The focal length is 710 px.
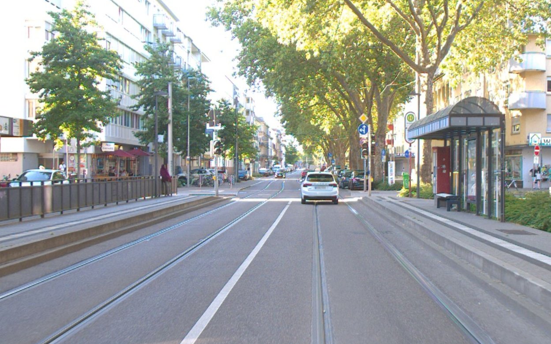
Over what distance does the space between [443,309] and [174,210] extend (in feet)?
56.4

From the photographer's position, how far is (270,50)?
5065 cm

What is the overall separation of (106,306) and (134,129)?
57.9 m

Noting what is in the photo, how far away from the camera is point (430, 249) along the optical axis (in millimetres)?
13327

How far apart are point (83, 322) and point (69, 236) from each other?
683 cm

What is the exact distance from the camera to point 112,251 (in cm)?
1395

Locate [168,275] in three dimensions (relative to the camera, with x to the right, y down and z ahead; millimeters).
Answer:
(-1565, 1450, 10661)

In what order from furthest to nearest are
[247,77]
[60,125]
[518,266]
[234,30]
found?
[247,77]
[234,30]
[60,125]
[518,266]

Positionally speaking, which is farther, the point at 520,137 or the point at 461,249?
the point at 520,137

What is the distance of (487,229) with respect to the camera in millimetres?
14435

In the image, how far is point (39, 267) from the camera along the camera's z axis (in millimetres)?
11534

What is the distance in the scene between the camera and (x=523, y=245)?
11119 millimetres

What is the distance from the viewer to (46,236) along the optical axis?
13469mm

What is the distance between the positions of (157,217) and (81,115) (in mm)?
16526

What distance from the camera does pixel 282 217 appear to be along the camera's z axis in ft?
74.2

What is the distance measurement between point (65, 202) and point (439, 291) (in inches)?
571

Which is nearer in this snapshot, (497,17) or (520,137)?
(497,17)

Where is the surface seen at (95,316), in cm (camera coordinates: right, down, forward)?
(-195, 150, 793)

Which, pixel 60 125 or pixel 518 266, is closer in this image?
pixel 518 266

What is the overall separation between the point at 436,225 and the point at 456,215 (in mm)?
4356

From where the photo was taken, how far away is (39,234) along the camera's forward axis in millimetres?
13654

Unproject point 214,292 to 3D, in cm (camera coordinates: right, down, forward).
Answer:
(-75, 143, 894)

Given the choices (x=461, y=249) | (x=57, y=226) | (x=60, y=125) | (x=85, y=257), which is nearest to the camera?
(x=461, y=249)
